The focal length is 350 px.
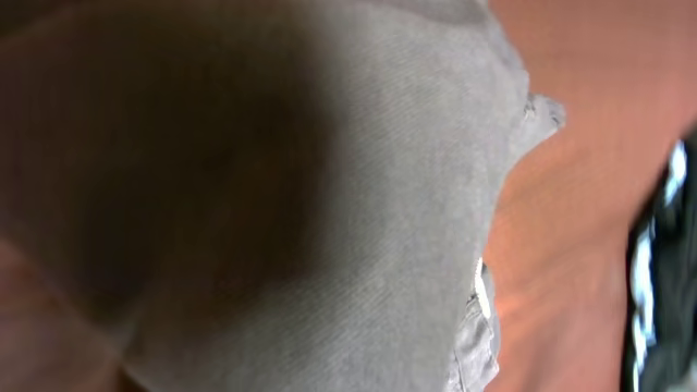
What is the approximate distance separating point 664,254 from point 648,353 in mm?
166

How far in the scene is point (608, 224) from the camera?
427 mm

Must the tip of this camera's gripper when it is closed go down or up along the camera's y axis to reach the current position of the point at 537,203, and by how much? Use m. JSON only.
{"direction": "up", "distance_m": 0.028}

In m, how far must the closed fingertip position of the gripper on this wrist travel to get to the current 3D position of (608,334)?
0.547

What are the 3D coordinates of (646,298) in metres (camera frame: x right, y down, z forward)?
(0.422, 0.145, 0.497)

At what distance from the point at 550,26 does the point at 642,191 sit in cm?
31.6

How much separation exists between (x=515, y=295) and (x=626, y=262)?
0.893 ft

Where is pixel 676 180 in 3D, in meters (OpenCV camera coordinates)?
(0.476, -0.025, 0.509)

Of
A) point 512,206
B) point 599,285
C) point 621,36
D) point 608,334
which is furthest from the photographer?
point 608,334

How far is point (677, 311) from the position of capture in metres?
0.520

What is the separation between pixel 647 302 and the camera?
19.66 inches

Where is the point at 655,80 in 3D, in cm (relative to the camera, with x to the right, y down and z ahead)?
(38.7, -14.8, 44.3)

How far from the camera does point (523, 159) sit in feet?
0.996

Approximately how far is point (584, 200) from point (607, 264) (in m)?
0.124

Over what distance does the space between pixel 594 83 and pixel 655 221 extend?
260 millimetres

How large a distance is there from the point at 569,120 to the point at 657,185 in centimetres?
29.0

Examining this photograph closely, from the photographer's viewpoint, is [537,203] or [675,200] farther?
[675,200]

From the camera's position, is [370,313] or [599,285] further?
[599,285]

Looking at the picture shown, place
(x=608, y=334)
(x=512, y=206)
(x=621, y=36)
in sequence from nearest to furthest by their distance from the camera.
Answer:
(x=512, y=206), (x=621, y=36), (x=608, y=334)

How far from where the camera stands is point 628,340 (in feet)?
1.730

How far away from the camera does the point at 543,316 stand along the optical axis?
0.367 meters

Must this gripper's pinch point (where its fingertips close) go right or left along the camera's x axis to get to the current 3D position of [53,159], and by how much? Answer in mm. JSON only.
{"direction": "left", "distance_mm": 87}

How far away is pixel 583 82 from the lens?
0.344 meters

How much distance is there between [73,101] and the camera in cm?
10.4

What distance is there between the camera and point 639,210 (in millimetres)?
479

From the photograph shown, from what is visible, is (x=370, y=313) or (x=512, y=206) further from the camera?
(x=512, y=206)

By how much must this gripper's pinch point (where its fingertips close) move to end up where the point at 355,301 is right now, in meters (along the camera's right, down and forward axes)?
(0.003, -0.008, -0.007)
